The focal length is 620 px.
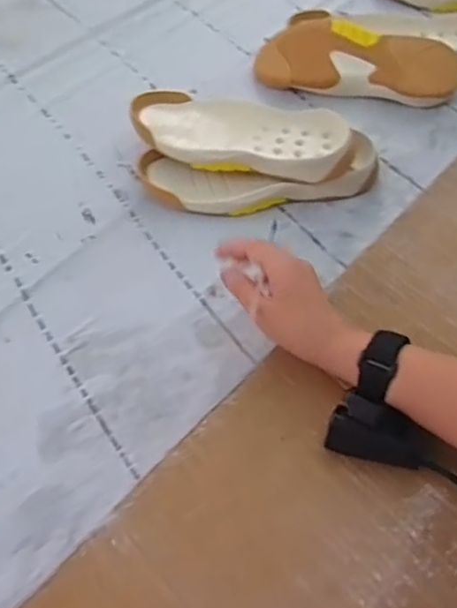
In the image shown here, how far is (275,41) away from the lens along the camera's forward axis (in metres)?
0.74

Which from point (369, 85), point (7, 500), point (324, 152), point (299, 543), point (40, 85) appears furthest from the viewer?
point (40, 85)

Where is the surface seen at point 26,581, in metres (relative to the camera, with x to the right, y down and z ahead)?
(-0.146, 0.199, 0.505)

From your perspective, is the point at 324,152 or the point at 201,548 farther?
the point at 324,152

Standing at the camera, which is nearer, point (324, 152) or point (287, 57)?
point (324, 152)

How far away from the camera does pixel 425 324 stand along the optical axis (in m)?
0.53

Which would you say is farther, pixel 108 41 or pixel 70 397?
pixel 108 41

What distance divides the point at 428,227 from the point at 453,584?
0.984 feet

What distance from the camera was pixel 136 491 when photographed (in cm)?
49.0

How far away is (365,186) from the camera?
25.78 inches

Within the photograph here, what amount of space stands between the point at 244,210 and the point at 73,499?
308 mm

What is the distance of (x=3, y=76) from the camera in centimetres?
81.1

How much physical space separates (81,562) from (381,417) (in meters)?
0.23

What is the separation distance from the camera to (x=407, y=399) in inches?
17.68

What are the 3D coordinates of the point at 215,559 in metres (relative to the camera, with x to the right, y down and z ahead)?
(-0.007, 0.173, 0.458)

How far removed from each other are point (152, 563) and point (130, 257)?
291mm

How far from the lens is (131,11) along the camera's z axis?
2.817 ft

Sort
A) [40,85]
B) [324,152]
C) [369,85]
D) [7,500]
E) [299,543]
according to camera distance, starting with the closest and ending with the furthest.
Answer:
[299,543] < [7,500] < [324,152] < [369,85] < [40,85]

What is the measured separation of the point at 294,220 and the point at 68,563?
0.36 m

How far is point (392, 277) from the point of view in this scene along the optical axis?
1.818 feet

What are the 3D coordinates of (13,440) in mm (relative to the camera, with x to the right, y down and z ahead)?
(-177, 111, 562)

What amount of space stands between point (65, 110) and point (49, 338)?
0.32 metres

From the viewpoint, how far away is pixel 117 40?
2.719ft
